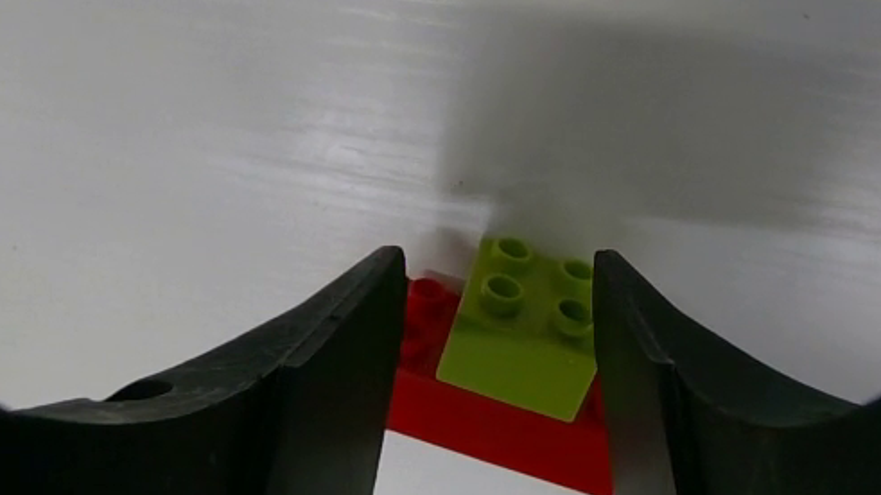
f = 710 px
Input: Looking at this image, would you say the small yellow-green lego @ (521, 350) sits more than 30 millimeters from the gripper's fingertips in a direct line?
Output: No
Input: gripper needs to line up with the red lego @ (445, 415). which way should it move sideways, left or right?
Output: Left
